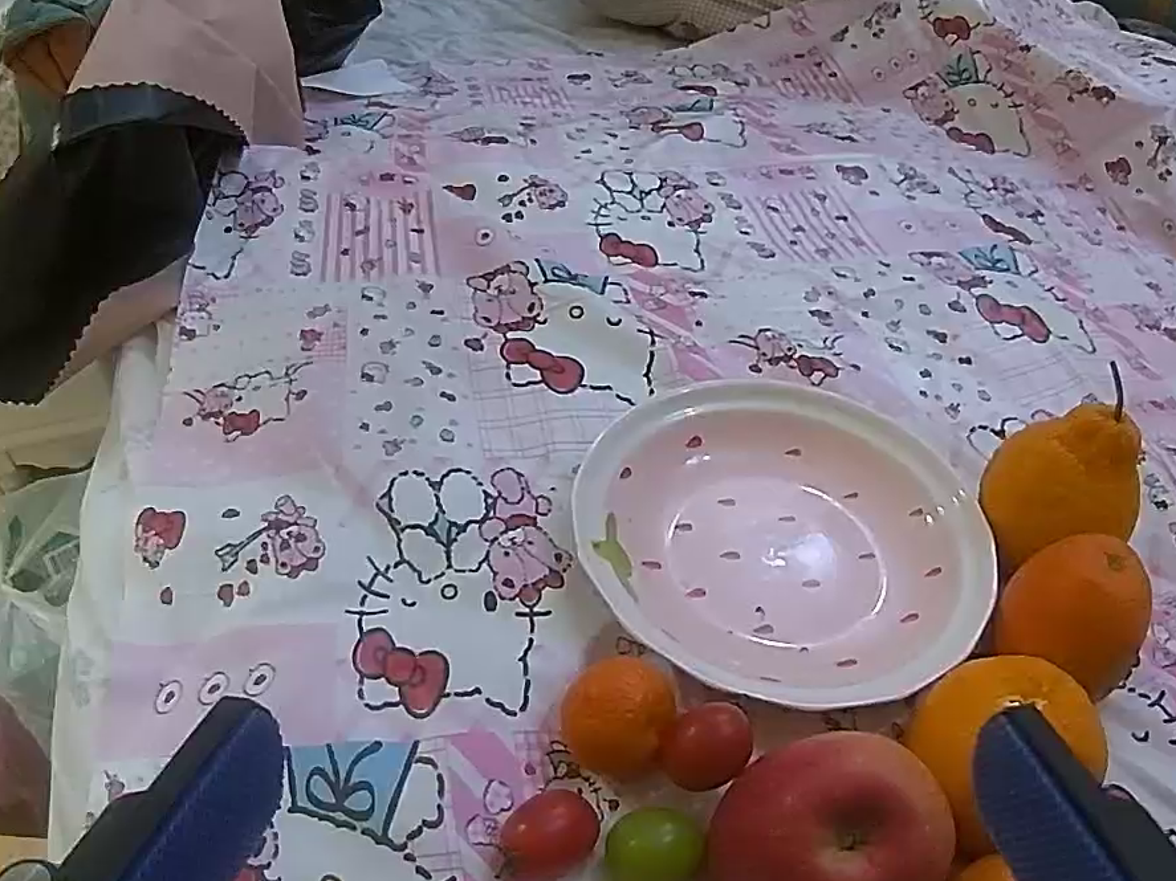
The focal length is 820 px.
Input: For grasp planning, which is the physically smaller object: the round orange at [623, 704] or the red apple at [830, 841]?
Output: round orange
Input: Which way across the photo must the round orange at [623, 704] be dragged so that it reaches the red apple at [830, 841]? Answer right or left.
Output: right
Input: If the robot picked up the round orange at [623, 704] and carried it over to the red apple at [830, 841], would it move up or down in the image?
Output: down
